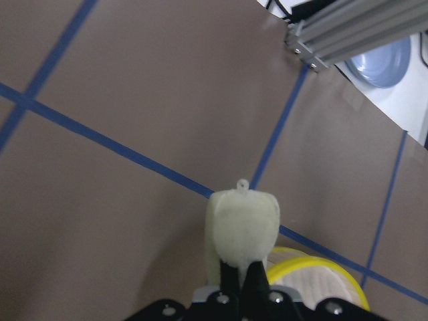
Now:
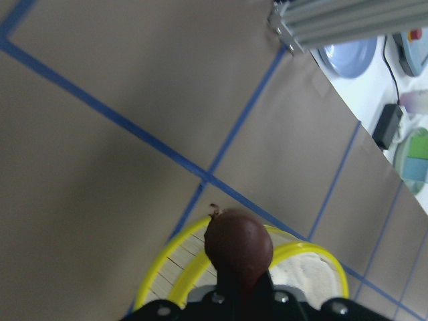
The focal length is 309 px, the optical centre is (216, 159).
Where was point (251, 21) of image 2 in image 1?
[267, 46]
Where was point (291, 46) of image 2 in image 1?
[313, 64]
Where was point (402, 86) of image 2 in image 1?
out of view
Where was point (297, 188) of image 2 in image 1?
[344, 212]
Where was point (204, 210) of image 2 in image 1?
hidden
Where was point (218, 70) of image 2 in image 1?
[239, 99]
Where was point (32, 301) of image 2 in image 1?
out of view
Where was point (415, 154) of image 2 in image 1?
out of view
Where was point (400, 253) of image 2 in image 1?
out of view
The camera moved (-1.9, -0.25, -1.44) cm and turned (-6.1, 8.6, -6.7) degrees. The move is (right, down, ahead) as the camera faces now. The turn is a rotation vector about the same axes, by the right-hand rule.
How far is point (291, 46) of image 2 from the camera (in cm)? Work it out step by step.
Same point in image 1: (313, 64)
Lens distortion: small
Without the rotation = (313, 64) rotated by (6.1, -8.6, 6.7) degrees = (279, 41)
Disparity in x = 279 - 291 = -12 px
Pixels from centre = 279 - 216 = 63 px
Depth = (focal length × move right - pixels from centre × move ahead) / disparity = (309 × (-1.9) - 63 × (-1.44)) / (-12) = (-587.1 - (-90.72)) / (-12) = -496.38 / (-12) = 41.4 cm
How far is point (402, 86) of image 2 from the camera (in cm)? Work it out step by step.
Same point in image 1: out of view, so can't triangulate
Depth by eye ≈ 74.7 cm
